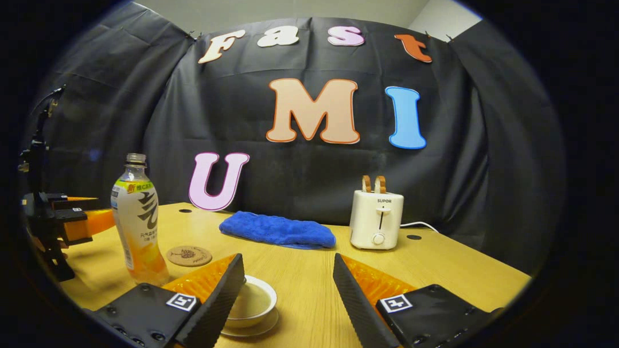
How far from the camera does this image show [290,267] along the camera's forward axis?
324 millimetres

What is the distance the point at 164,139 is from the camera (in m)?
0.802

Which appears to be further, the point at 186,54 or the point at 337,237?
the point at 186,54

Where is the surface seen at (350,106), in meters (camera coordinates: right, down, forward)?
(0.171, -0.312, 0.699)

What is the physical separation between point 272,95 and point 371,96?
43.6 cm

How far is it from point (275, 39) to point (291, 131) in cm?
70.7

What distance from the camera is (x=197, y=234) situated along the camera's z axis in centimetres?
41.8

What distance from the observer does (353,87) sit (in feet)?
2.306

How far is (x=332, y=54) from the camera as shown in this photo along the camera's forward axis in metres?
0.739

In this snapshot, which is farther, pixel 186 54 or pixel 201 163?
pixel 186 54

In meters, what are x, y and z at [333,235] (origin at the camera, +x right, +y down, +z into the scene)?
(0.065, 0.186, 0.462)

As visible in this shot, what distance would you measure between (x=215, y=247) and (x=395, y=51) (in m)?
1.226

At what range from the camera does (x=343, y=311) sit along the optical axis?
184 millimetres

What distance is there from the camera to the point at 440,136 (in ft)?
2.032

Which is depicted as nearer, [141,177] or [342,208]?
[141,177]

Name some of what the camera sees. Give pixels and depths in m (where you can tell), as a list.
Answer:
- teacup (252, 305)
- coaster (189, 255): 0.283 m

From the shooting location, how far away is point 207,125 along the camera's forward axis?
2.557 ft

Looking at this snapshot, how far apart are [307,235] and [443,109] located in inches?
32.65
